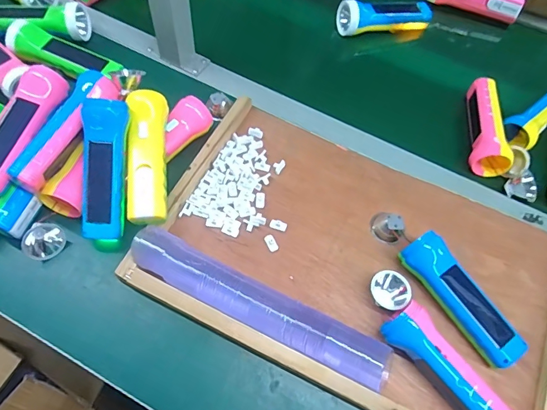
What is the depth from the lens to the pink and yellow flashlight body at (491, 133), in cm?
58.3
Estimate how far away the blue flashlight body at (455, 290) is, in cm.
45.1
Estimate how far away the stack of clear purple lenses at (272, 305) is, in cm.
43.5
